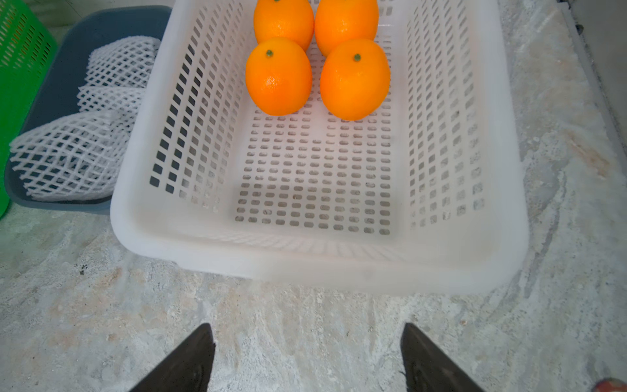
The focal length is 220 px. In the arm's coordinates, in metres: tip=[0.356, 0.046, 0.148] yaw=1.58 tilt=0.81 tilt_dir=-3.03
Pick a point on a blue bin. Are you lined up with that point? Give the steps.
Blue bin: pixel (109, 25)
Spot straight below the gripper: (320, 309)
Offset right in the image ≈ -0.263 m
Offset up in the image ≈ 0.320 m
Image right, in the arm's axes = (cos(yaw), sin(yaw)) = (cos(1.58), sin(1.58)) = (-0.009, 1.000)
Image up, in the arm's axes = (-sin(yaw), cos(yaw)) = (-1.000, -0.009)
Move = offset right × image right + offset up × image up = -0.263 × (-0.009, 1.000) + 0.320 × (-1.000, -0.009) = (-0.318, -0.266) m
Target = tip + move = (0.356, 0.046) + (-0.318, -0.266) = (0.038, -0.220) m
Length of the move = √((-0.318)² + (-0.266)²) = 0.415 m
Lined up (within 0.02 m)? 0.415 ≥ 0.02, so no
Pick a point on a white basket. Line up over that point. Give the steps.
White basket: pixel (384, 203)
Spot straight below the gripper: (320, 309)
Offset right in the image ≈ 0.072 m
Offset up in the image ≈ 0.102 m
Image right, in the arm's axes = (cos(yaw), sin(yaw)) = (cos(1.58), sin(1.58)) = (-0.009, 1.000)
Image up, in the arm's axes = (-sin(yaw), cos(yaw)) = (-1.000, -0.009)
Move = offset right × image right + offset up × image up = 0.072 × (-0.009, 1.000) + 0.102 × (-1.000, -0.009) = (-0.103, 0.071) m
Target = tip + move = (0.356, 0.046) + (-0.103, 0.071) = (0.253, 0.117) m
Length of the move = √((-0.103)² + 0.071²) = 0.125 m
Lined up before the move (within 0.02 m)? 0.125 ≥ 0.02, so no
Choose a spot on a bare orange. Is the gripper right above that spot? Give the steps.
Bare orange: pixel (277, 64)
Spot straight below the gripper: (320, 309)
Offset right in the image ≈ -0.037 m
Offset up in the image ≈ 0.224 m
Image right, in the arm's axes = (cos(yaw), sin(yaw)) = (cos(1.58), sin(1.58)) = (-0.009, 1.000)
Image up, in the arm's axes = (-sin(yaw), cos(yaw)) = (-1.000, -0.009)
Move = offset right × image right + offset up × image up = -0.037 × (-0.009, 1.000) + 0.224 × (-1.000, -0.009) = (-0.224, -0.039) m
Target = tip + move = (0.356, 0.046) + (-0.224, -0.039) = (0.132, 0.007) m
Length of the move = √((-0.224)² + (-0.039)²) = 0.227 m
Lined up (within 0.02 m)? 0.227 ≥ 0.02, so no
